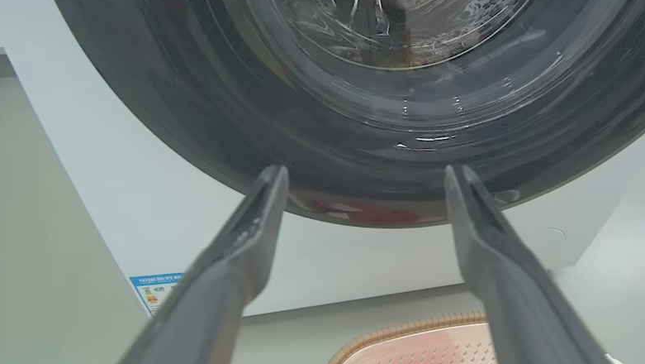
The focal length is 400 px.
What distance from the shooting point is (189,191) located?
1.186 ft

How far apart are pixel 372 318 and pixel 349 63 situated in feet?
1.246

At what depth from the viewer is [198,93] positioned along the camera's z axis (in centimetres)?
27.3

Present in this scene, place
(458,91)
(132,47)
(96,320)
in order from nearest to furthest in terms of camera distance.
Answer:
(132,47)
(458,91)
(96,320)

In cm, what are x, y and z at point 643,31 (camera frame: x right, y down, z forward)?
(25.5, -12.0, 28.6)

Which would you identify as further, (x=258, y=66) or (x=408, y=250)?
(x=408, y=250)

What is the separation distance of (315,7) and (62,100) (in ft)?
0.626

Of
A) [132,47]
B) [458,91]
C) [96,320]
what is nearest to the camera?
[132,47]

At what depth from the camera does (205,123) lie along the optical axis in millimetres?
285

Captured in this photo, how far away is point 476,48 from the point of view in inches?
13.26

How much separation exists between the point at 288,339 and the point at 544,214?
1.185 feet

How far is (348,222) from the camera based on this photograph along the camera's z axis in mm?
354

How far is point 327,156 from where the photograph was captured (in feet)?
1.049

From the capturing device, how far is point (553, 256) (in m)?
0.515

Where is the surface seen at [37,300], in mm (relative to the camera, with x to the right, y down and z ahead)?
(-375, 157, 565)

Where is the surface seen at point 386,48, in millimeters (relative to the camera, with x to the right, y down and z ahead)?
(54, -112, 330)

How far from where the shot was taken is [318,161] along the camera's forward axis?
32.0 cm

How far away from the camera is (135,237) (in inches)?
15.76

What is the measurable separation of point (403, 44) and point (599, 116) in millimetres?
183

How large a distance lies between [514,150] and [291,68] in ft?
0.675

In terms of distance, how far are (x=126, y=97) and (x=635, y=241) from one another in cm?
88.1

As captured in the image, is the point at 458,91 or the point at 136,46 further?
the point at 458,91

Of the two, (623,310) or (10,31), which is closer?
(10,31)
